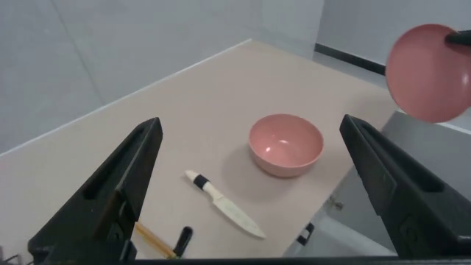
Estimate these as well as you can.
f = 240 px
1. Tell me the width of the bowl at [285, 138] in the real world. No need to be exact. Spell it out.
Fifteen centimetres.
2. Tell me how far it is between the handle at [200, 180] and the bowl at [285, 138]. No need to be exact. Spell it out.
Twenty-one centimetres.
